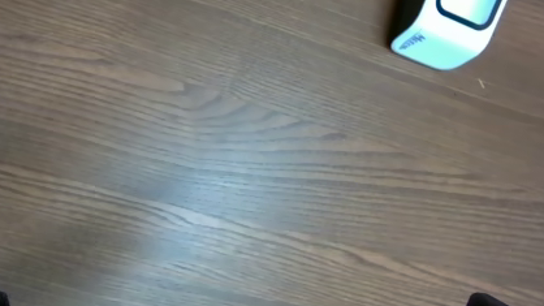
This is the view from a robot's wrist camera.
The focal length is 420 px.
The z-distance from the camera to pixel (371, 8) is 0.514 meters.
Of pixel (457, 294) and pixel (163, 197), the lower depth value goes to pixel (163, 197).
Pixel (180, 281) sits 0.400 meters from the camera.
